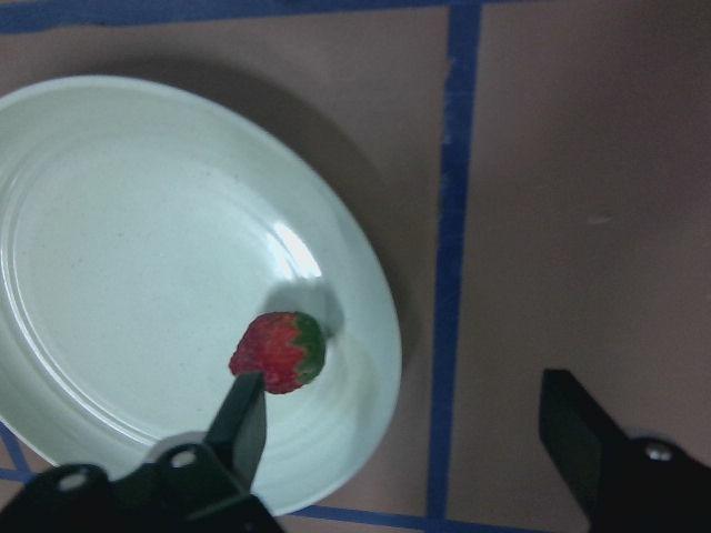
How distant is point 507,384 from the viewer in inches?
8.45

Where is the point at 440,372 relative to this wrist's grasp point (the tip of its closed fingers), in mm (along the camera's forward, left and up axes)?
(58, -20, -7)

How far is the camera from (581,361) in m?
0.204

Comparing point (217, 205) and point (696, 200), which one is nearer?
point (696, 200)

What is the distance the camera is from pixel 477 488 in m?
0.243

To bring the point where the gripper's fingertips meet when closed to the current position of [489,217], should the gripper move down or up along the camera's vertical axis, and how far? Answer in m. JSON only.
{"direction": "up", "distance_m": 0.055}

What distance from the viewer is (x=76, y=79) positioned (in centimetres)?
16.6

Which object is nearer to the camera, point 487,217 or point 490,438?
point 487,217

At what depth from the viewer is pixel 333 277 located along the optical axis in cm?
19.7

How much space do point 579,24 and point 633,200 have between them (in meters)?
0.059

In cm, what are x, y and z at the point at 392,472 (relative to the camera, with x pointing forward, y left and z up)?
(24.9, -1.3, -10.0)

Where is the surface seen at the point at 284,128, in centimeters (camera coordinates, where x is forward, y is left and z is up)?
(18.2, 2.8, 4.8)

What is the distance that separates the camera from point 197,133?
179mm

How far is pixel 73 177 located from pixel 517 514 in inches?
9.62

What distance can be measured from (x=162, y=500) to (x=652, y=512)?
0.081 meters

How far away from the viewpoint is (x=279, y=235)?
0.196 metres

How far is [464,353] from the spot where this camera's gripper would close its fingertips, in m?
0.060

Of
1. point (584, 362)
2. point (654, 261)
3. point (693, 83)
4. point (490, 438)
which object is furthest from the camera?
point (490, 438)

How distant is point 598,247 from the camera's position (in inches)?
7.17

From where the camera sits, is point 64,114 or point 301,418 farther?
point 301,418

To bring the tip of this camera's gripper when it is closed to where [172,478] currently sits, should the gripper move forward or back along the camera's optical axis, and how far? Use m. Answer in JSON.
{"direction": "back", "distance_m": 0.064}

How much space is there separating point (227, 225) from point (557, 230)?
4.77 inches

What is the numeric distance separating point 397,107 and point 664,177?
0.294ft

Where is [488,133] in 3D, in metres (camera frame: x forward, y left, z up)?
(0.171, -0.041, 0.043)

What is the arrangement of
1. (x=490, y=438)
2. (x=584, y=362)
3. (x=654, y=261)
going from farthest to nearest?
1. (x=490, y=438)
2. (x=584, y=362)
3. (x=654, y=261)

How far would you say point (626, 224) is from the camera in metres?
0.177

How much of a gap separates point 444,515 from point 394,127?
7.48 inches
